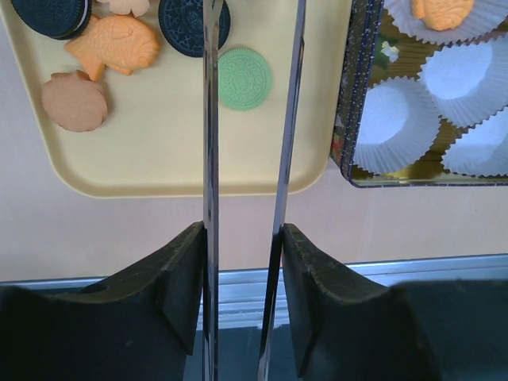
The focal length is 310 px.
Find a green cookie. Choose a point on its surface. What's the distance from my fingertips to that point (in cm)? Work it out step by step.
Where the fingertips would meet: pixel (244, 228), depth: about 14.9 cm
Green cookie: pixel (244, 78), depth: about 22.4 cm
Ahead = object depth - fingertip depth = 22.4 - 14.9 = 7.5 cm
Right of the fingertips: about -0.2 cm
Down from the fingertips: about -10.1 cm
Straight-line distance = sqrt(ahead^2 + right^2 + down^2) = sqrt(7.5^2 + (-0.2)^2 + (-10.1)^2) = 12.6 cm
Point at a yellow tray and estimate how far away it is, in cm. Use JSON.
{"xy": [159, 151], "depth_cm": 25.2}
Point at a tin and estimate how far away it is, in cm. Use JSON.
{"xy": [347, 119], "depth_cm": 21.4}
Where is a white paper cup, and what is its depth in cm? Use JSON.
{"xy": [385, 123], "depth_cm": 24.3}
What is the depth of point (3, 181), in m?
0.256
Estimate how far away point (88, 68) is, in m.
0.207
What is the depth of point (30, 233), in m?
0.283
